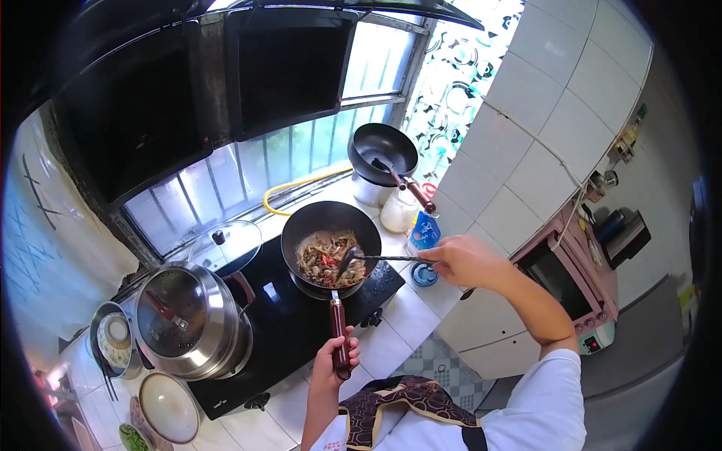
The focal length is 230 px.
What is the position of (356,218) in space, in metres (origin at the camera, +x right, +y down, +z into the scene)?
(0.003, -0.034, 0.653)

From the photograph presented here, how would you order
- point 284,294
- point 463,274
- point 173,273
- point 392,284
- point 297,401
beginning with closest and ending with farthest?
point 463,274 < point 173,273 < point 297,401 < point 392,284 < point 284,294

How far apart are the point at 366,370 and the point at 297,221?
45.6 cm

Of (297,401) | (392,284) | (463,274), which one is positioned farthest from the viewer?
(392,284)

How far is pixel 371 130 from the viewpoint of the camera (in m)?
0.845

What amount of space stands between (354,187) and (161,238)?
77.0cm

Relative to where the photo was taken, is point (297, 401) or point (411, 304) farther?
point (411, 304)

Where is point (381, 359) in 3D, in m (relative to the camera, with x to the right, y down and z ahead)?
(0.073, 0.366, 0.578)

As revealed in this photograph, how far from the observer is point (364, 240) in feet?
2.181

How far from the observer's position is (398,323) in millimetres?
646

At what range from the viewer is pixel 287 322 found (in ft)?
3.760

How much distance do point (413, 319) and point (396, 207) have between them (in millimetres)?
370

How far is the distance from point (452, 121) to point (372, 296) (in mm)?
680

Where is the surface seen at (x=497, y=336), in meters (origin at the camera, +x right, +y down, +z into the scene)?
(0.682, 0.508, 0.870)

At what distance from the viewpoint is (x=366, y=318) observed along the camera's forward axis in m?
0.605

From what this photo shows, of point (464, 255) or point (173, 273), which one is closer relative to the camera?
point (464, 255)

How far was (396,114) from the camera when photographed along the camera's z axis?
90.0 cm

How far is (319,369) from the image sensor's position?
359mm

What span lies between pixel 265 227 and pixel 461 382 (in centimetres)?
141.6

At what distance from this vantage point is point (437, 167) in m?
0.911

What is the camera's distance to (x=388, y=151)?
87.5 centimetres

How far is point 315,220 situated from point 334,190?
11.77 inches

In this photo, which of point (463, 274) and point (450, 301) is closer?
point (463, 274)
